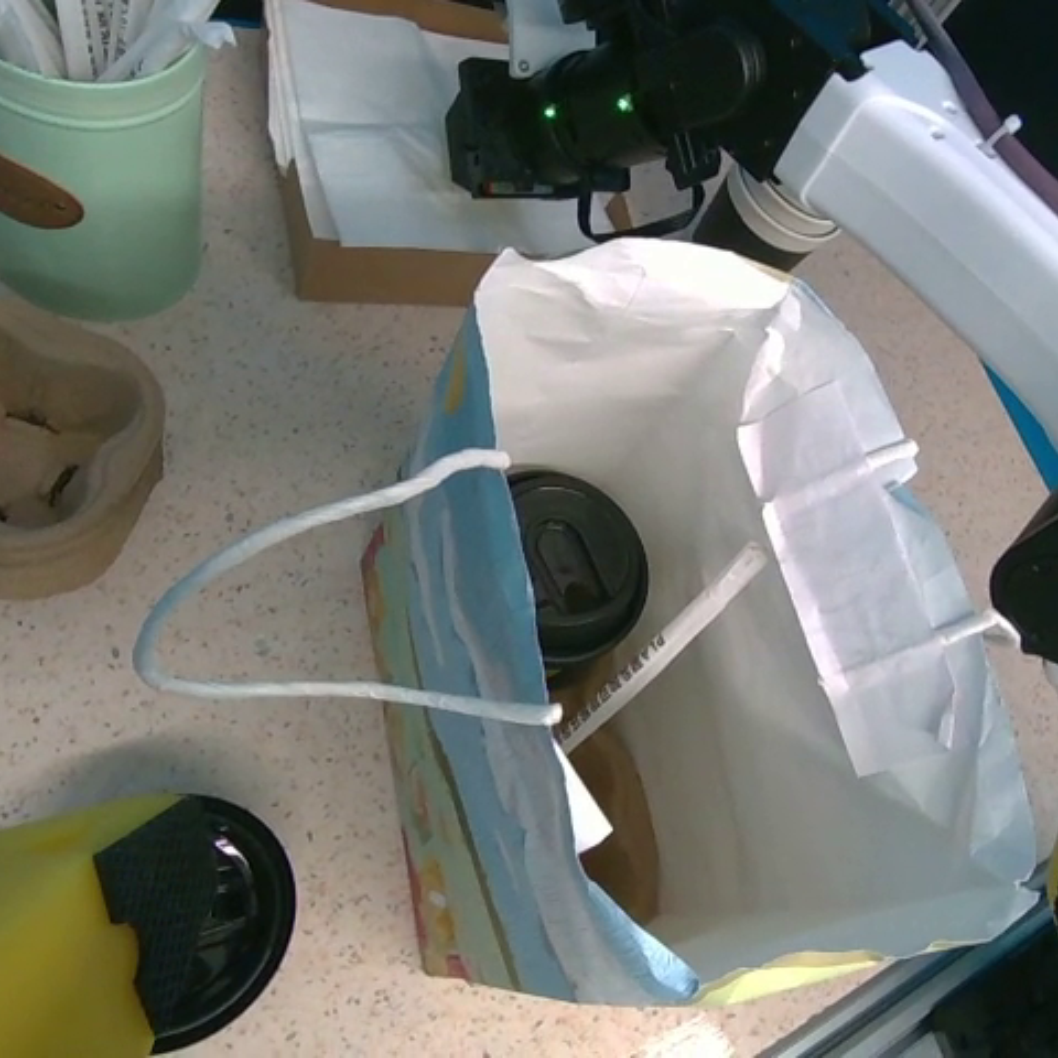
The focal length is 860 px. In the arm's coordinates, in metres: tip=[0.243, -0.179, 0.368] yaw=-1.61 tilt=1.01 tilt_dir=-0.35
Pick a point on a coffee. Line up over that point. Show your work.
Coffee: pixel (576, 560)
Going straight down, the gripper lands at: (289, 920)
Offset right in the image ~ 0.083 m
Offset up in the image ~ 0.140 m
Image right, in the arm's axes = (cos(yaw), sin(yaw)) = (cos(-1.61), sin(-1.61)) = (-0.039, -0.999)
Image up, in the arm's axes = (-sin(yaw), cos(yaw)) = (0.999, -0.039)
Move = offset right * image right + offset up * image up = 0.083 * (-0.039, -0.999) + 0.140 * (0.999, -0.039) = (0.137, -0.088) m
Target = tip + move = (0.243, -0.179) + (0.137, -0.088) = (0.380, -0.267) m
Length of the move = sqrt(0.137**2 + (-0.088)**2) = 0.163 m
Lined up already (within 0.02 m)? 0.163 >= 0.02, so no
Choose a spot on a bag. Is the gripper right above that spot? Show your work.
Bag: pixel (856, 552)
Going straight down, the gripper lands at: (289, 920)
Offset right in the image ~ 0.142 m
Offset up in the image ~ 0.113 m
Image right, in the arm's axes = (cos(yaw), sin(yaw)) = (cos(-1.61), sin(-1.61)) = (-0.039, -0.999)
Image up, in the arm's axes = (-sin(yaw), cos(yaw)) = (0.999, -0.039)
Move = offset right * image right + offset up * image up = 0.142 * (-0.039, -0.999) + 0.113 * (0.999, -0.039) = (0.107, -0.146) m
Target = tip + move = (0.243, -0.179) + (0.107, -0.146) = (0.350, -0.325) m
Length of the move = sqrt(0.107**2 + (-0.146)**2) = 0.181 m
Lined up (within 0.02 m)? 0.181 >= 0.02, so no
